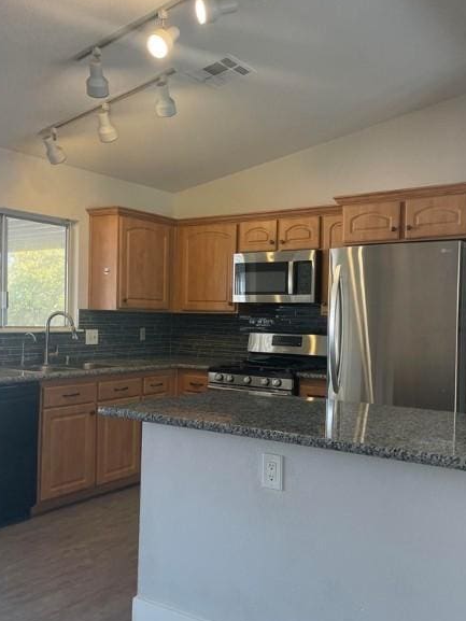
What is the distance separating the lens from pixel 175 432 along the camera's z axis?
7.70ft

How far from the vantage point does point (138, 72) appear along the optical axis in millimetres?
3436

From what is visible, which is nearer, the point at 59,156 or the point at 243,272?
the point at 59,156

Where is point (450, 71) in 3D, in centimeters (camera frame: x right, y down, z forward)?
(133, -145, 377)

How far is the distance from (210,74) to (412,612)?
2.94 m

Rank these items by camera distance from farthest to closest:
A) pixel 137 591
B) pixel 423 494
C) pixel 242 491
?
pixel 137 591 → pixel 242 491 → pixel 423 494

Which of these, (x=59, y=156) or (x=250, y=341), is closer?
(x=59, y=156)

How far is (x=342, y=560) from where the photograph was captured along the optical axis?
1953 millimetres

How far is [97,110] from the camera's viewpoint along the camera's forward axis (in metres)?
3.83

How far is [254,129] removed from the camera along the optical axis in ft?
14.5

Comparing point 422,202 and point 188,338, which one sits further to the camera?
point 188,338

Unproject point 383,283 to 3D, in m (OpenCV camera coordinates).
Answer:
(0.90, -0.16, 3.67)

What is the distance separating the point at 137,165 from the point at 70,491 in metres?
2.46

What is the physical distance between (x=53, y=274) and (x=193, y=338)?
1.43 meters

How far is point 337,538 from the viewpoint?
1.97 m

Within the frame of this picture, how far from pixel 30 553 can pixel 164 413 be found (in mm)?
1544

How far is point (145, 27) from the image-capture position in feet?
9.87

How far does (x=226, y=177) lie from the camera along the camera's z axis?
5.28 m

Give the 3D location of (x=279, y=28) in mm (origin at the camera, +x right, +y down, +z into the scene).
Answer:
(234, -1414, 3140)

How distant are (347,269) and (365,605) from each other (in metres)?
2.27

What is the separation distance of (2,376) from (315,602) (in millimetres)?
2360

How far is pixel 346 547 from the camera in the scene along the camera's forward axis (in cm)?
195

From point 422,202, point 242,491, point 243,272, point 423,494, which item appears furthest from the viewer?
point 243,272
